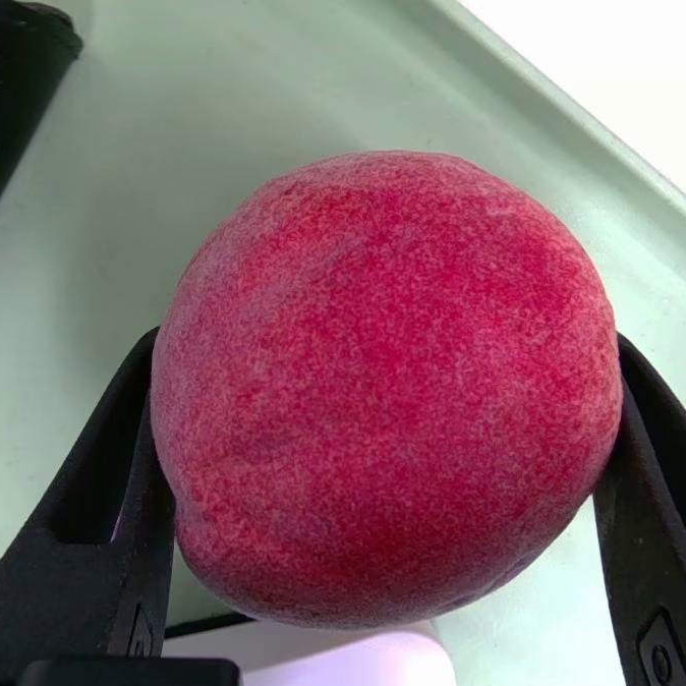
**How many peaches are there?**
There is one peach.

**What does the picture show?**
A fuzzy red peach is held between two black gripper fingers above a pale, greyish-green surface with a raised edge.

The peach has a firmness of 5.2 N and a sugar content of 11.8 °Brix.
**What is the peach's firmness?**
The peach's firmness is 5.2 N.

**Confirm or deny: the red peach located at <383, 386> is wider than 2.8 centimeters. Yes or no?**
yes

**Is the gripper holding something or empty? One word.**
Holding

